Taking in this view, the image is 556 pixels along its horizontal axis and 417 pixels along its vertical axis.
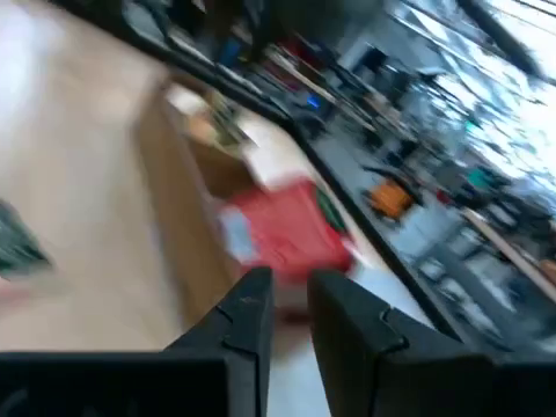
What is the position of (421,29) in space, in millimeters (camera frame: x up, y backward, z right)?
(2009, -4314, 1595)

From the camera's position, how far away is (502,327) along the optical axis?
2.356m

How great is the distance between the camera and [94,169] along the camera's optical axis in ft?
0.846

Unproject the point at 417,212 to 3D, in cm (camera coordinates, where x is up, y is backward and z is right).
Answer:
(-4.5, -409.0, 147.4)

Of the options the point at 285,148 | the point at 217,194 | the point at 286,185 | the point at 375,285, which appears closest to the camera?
the point at 286,185

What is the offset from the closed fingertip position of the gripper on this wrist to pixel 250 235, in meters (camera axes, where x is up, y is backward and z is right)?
(0.004, -0.105, -0.019)

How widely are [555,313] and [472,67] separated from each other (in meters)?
2.721

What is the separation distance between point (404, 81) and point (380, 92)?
0.912 ft

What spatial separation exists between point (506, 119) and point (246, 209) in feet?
14.744

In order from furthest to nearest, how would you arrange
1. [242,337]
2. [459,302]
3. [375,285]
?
[459,302], [375,285], [242,337]

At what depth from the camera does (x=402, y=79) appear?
4354mm

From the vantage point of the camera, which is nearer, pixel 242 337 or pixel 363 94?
pixel 242 337

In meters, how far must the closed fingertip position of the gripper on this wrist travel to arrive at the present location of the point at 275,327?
0.106

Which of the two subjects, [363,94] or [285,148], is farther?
[363,94]

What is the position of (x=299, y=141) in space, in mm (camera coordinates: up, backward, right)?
(123, -697, 38)

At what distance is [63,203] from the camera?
0.706 ft

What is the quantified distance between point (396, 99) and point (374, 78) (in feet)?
1.175

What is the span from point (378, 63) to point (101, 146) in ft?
15.230

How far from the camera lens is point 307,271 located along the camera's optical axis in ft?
0.660

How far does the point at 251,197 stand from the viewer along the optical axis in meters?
0.231

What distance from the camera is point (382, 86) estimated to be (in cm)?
442.5

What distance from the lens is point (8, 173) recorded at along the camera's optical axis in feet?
0.666

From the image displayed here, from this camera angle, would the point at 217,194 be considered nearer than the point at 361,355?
No

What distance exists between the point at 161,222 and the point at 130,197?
31 mm

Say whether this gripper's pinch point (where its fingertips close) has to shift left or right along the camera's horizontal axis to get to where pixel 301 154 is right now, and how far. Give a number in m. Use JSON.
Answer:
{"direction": "right", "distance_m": 0.037}

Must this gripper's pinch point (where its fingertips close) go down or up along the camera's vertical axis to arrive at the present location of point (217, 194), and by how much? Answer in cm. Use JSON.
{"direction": "up", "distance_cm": 3.2}

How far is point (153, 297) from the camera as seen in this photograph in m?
0.209
